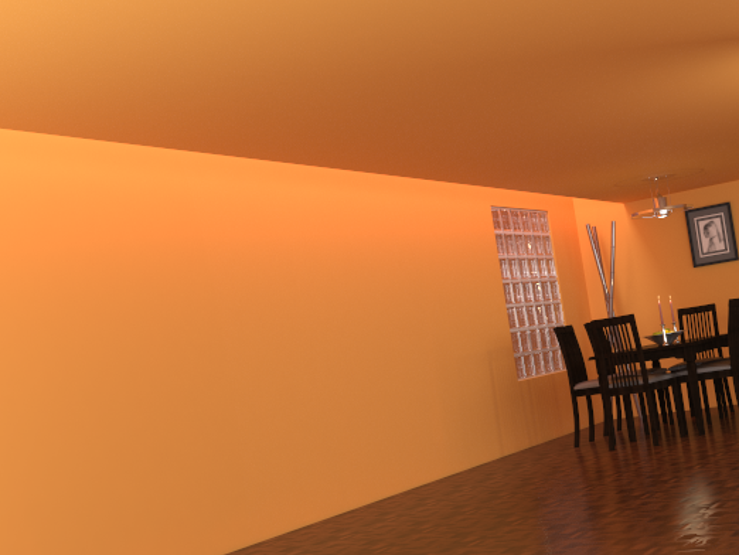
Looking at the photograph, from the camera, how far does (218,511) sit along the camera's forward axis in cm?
564

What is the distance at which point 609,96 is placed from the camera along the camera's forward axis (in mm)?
5364

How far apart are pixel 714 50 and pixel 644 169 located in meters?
3.34

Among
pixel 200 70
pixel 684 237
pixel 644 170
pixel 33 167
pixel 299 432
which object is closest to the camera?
pixel 200 70

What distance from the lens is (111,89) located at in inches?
159

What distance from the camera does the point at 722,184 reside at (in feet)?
31.6

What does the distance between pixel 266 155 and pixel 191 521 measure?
163 centimetres

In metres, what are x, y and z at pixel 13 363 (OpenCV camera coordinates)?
(-1.32, 0.32, 4.77)

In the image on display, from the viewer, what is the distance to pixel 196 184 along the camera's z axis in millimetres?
5919

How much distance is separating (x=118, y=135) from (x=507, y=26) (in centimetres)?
158

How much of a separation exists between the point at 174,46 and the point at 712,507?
103 inches

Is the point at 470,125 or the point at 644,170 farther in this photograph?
the point at 644,170

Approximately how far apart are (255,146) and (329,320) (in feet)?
5.30

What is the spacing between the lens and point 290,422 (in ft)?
20.5

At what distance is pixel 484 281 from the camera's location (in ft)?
27.9

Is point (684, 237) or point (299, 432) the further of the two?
point (684, 237)

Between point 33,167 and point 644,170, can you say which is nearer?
point 33,167

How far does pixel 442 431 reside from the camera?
7614 millimetres

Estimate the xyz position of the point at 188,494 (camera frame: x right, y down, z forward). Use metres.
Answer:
(-0.78, 0.95, 5.49)

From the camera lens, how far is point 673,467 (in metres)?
6.13

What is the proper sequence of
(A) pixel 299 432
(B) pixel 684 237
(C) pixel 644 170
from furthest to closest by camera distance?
(B) pixel 684 237, (C) pixel 644 170, (A) pixel 299 432

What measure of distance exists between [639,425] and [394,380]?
2.66m

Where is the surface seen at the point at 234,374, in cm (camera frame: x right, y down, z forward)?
(-63, 46, 592)
